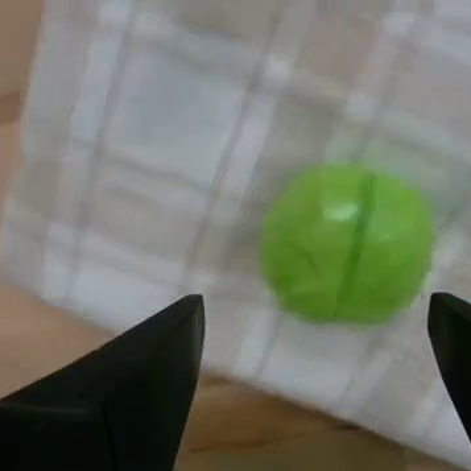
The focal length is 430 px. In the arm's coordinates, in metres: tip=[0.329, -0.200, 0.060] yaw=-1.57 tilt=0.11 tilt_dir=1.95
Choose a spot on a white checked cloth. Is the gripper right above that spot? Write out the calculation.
White checked cloth: at (181, 145)
Spot straight below the gripper: (323, 294)
Error right in the picture ≈ -0.046 m
Error up in the picture ≈ 0.034 m
Picture right, in the arm's axes = (cos(yaw), sin(yaw)) = (cos(-1.57), sin(-1.57)) = (0.001, -1.000)
Picture up, in the arm's axes = (-sin(yaw), cos(yaw)) = (1.000, 0.001)
Move = error right * picture right + error up * picture up = -0.046 * (0.001, -1.000) + 0.034 * (1.000, 0.001) = (0.034, 0.046) m
Target = tip + move = (0.329, -0.200) + (0.034, 0.046) = (0.363, -0.154) m
Length of the move = sqrt(0.034^2 + 0.046^2) = 0.057 m
Lined up (within 0.02 m)? 0.057 >= 0.02, so no
